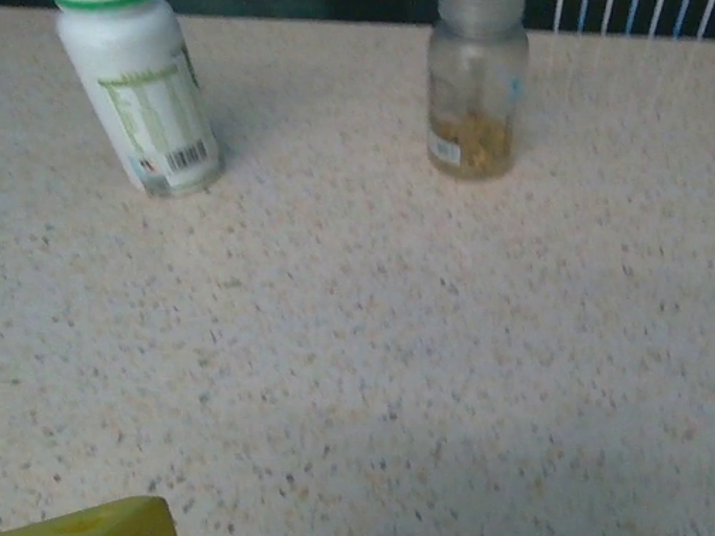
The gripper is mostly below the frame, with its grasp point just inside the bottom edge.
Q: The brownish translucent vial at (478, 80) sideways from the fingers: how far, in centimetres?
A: 1.6 centimetres to the right, more or less.
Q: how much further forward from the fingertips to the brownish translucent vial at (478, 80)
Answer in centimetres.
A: Looks like 22.0 centimetres.
